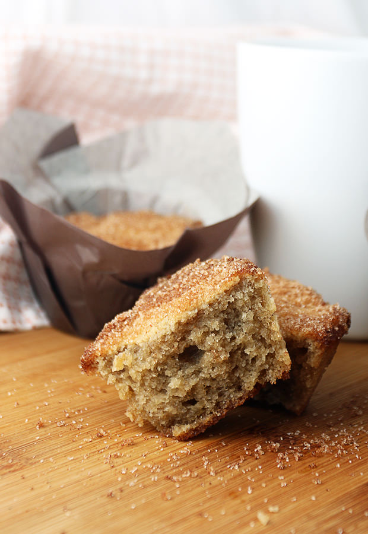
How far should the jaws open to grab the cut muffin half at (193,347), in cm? Roughly 6.0 cm.
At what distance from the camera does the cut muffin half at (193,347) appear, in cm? 33.0 cm or so.
